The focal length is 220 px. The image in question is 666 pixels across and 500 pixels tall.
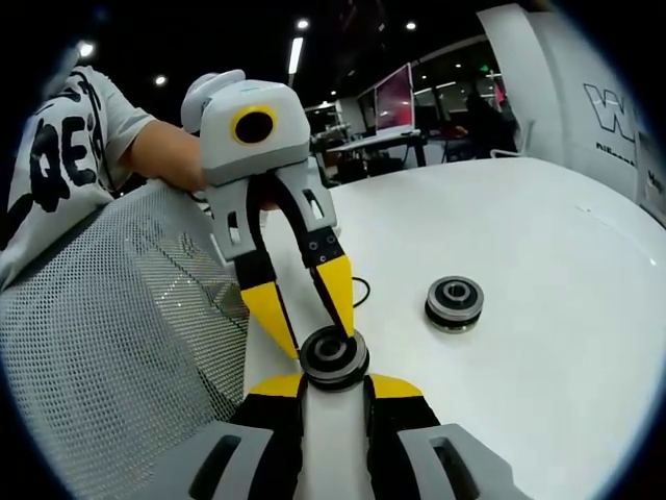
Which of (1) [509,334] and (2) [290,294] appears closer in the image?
(1) [509,334]

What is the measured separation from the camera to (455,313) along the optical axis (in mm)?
123

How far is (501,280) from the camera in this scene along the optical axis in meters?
0.15

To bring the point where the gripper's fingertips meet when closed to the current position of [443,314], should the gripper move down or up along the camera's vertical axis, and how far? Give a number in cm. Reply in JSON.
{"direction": "up", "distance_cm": 3.1}

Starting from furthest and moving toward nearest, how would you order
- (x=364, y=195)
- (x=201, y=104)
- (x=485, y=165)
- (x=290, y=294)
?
1. (x=485, y=165)
2. (x=364, y=195)
3. (x=290, y=294)
4. (x=201, y=104)

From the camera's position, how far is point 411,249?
0.23 m

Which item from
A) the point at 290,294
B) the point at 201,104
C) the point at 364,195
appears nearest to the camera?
the point at 201,104

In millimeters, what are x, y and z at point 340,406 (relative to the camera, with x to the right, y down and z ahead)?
(3, 81, 109)

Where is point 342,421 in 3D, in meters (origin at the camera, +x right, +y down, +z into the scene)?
(0.004, 0.086, 0.101)

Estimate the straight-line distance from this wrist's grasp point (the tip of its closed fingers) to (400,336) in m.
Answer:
0.05

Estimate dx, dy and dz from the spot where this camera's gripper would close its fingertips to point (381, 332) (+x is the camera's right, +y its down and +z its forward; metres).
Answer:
(0.029, -0.015, 0.023)

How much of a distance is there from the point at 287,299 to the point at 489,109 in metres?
2.29

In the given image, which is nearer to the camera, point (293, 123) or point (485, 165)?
point (293, 123)

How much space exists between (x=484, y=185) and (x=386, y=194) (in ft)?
0.72

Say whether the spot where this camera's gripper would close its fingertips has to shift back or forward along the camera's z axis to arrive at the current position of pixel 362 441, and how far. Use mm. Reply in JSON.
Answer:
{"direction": "back", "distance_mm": 37}

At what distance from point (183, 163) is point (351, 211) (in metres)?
0.28

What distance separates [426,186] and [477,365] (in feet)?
1.30

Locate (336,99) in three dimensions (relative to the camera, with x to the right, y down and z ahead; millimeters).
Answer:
(36, -3834, 3997)

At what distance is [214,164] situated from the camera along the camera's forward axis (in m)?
0.12

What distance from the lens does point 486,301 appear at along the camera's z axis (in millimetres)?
142

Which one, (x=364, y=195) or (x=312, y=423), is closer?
(x=312, y=423)

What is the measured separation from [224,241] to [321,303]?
10.0 centimetres

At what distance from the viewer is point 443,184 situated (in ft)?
1.34

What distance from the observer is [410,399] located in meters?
0.07

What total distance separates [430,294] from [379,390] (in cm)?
8.2

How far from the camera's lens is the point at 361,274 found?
8.41 inches

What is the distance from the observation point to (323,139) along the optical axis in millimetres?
3154
